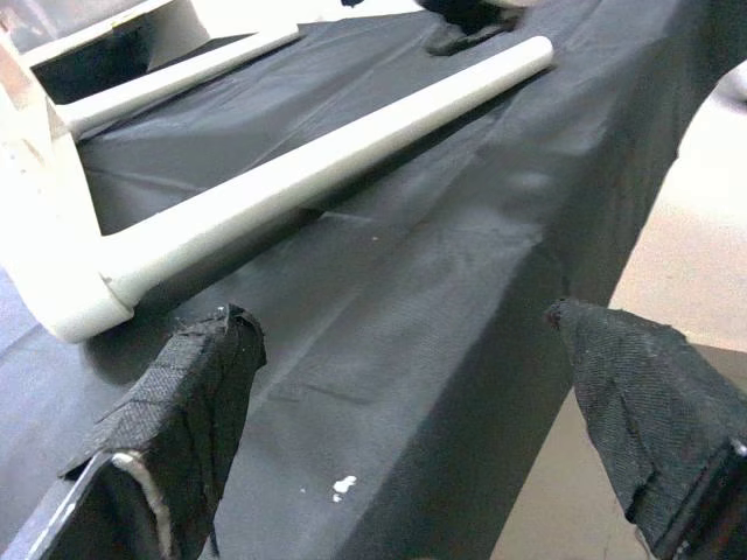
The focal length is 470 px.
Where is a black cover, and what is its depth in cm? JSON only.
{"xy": [662, 414], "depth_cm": 6.9}
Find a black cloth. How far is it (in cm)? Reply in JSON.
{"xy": [416, 376], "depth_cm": 21.3}
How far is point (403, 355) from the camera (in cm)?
22.5
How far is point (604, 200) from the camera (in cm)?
31.7
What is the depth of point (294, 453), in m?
0.20
